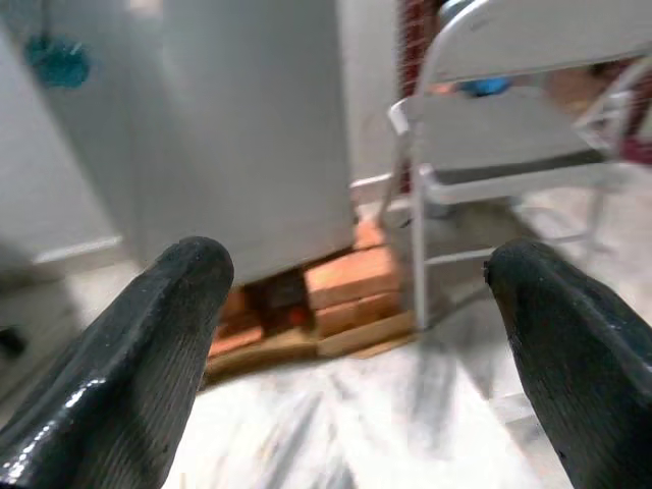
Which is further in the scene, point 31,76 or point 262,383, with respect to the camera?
point 262,383

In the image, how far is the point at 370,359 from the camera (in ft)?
3.14

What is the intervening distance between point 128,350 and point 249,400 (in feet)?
3.05

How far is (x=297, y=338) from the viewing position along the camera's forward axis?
39.80 inches

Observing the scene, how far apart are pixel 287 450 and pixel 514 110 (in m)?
0.90

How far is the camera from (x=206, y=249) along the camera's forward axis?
90 millimetres

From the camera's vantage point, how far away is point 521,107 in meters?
0.95

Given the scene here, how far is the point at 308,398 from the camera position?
90.4 centimetres

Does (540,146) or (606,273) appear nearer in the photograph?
(540,146)

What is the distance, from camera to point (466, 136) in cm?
88.7

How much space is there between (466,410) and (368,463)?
9.07 inches

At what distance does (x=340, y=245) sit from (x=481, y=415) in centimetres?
46.0

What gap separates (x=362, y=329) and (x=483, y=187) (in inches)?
16.04

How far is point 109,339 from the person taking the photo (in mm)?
61

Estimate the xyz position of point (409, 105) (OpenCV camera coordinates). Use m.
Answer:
(0.205, -0.328, 1.000)

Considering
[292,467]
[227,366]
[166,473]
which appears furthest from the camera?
[227,366]

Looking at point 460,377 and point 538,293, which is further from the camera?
point 460,377

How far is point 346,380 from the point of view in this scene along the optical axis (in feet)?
3.03

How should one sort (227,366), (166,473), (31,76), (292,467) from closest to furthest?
1. (166,473)
2. (31,76)
3. (292,467)
4. (227,366)

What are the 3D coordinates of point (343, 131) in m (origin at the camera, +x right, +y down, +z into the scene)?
(0.035, -0.203, 0.773)

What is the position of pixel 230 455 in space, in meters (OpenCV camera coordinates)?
(-0.193, 0.442, 0.837)

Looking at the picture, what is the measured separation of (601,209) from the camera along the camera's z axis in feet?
2.97

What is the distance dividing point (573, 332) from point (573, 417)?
0.01 metres
